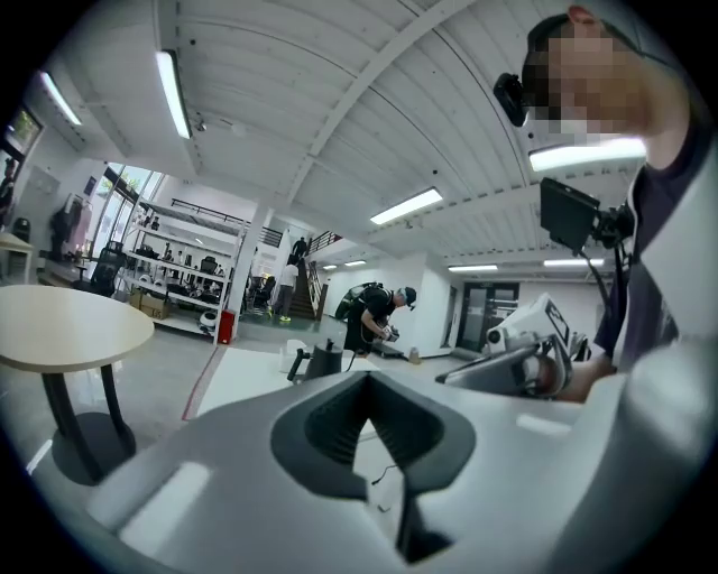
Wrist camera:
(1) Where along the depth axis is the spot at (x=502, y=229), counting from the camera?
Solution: 237.4 cm
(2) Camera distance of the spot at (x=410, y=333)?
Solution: 393.7 cm
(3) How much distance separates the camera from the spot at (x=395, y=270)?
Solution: 469.6 cm
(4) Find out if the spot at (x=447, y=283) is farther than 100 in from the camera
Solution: yes
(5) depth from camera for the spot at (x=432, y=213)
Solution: 257.3 cm
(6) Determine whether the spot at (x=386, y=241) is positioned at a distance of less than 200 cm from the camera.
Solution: no
